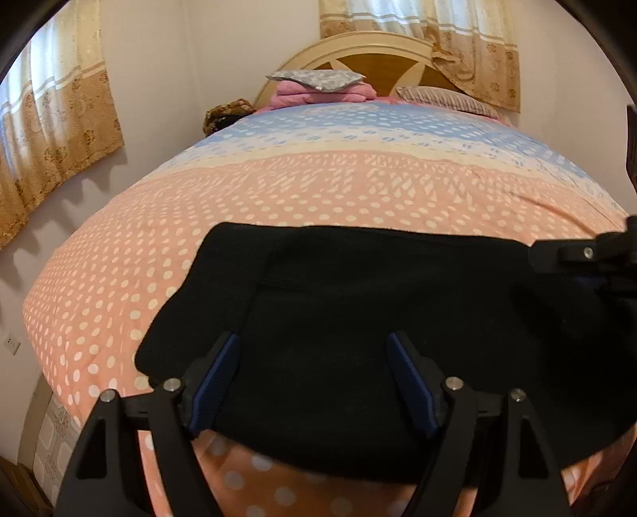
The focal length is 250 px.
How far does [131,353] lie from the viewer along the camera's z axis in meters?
0.123

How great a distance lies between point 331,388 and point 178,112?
2.037 meters

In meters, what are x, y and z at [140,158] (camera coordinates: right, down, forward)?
(-1.083, -0.722, 1.142)

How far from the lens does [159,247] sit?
20.5 centimetres

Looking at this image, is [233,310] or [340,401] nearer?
[340,401]

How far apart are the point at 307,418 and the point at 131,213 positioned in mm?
368

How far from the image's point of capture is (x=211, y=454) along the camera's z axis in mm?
82

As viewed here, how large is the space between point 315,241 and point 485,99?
6.204ft

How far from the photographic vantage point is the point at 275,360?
0.109 metres

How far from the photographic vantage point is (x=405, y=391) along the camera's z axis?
82 mm

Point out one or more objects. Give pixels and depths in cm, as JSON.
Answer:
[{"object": "pink dotted cover", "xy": [279, 191], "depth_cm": 26.2}, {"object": "striped pillow", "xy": [450, 100], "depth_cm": 97.6}]

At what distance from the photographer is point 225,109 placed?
1.295 m

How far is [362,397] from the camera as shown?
0.092 meters

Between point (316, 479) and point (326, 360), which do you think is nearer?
point (316, 479)

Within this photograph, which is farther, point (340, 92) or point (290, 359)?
point (340, 92)

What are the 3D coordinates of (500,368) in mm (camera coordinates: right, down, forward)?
(98, 50, 89)

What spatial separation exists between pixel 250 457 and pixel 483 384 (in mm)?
114

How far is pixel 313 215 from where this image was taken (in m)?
0.215
